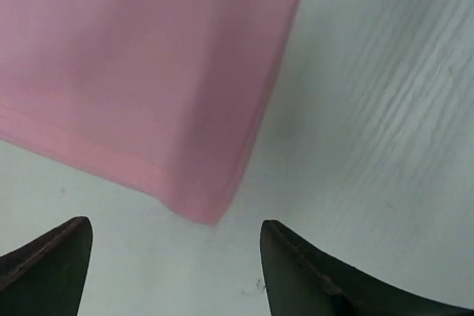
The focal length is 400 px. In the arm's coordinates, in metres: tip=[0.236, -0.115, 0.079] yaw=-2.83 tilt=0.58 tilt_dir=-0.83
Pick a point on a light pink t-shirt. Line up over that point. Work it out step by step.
Light pink t-shirt: pixel (115, 50)
Going straight down, the gripper lands at: (214, 168)
Error right in the picture ≈ -0.051 m
Error up in the picture ≈ 0.058 m
Picture right, in the arm's axes = (cos(yaw), sin(yaw)) = (cos(-2.83), sin(-2.83)) = (-0.952, -0.307)
Picture up, in the arm's axes = (-sin(yaw), cos(yaw)) = (0.307, -0.952)
Move = error right × picture right + error up × picture up = -0.051 × (-0.952, -0.307) + 0.058 × (0.307, -0.952) = (0.066, -0.040) m
New position = tip + move = (0.236, -0.115) + (0.066, -0.040) = (0.302, -0.155) m
Length of the move = √(0.066² + (-0.040)²) = 0.077 m
Lined up before moving (within 0.02 m)? 0.077 ≥ 0.02, so no
